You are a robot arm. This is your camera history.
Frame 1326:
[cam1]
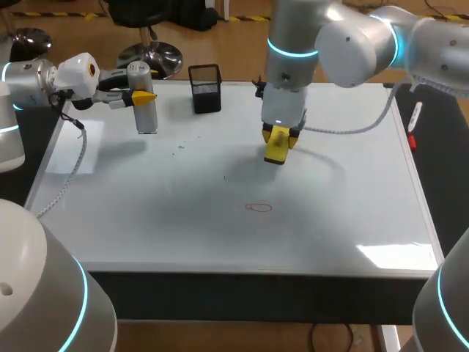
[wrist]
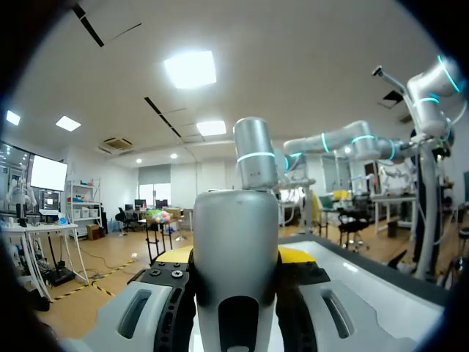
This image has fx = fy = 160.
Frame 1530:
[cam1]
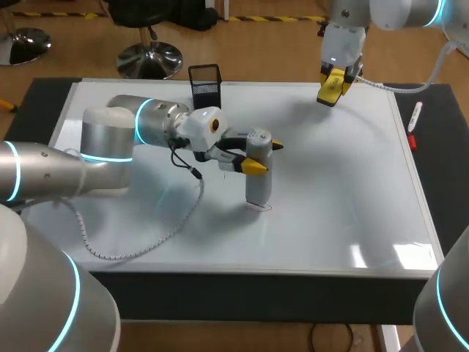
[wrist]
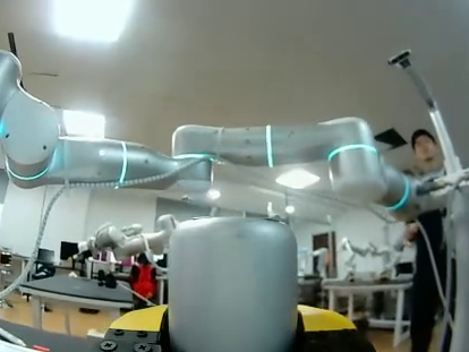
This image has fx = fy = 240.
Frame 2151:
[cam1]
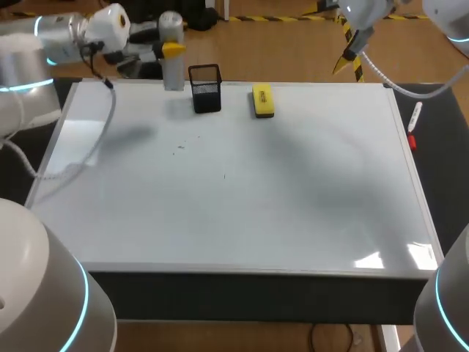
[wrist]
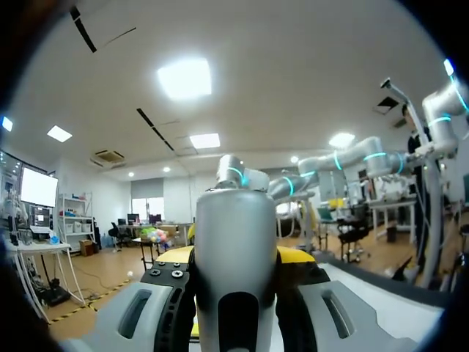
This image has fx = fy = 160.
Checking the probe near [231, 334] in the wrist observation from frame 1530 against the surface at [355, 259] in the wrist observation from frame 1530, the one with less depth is the probe near [231, 334] in the wrist observation from frame 1530.
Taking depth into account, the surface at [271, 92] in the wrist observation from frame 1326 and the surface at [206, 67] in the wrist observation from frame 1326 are 1.16 metres apart.
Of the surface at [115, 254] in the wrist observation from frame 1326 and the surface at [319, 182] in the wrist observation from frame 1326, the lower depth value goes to the surface at [115, 254] in the wrist observation from frame 1326.
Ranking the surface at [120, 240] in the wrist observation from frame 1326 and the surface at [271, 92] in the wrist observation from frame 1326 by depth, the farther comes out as the surface at [120, 240] in the wrist observation from frame 1326.
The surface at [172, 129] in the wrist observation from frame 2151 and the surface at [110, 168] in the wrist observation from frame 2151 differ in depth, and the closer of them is the surface at [172, 129] in the wrist observation from frame 2151.
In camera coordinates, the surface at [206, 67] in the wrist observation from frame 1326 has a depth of 1.50 metres.
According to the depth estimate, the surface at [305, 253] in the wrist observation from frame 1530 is 5.03 metres from the camera.
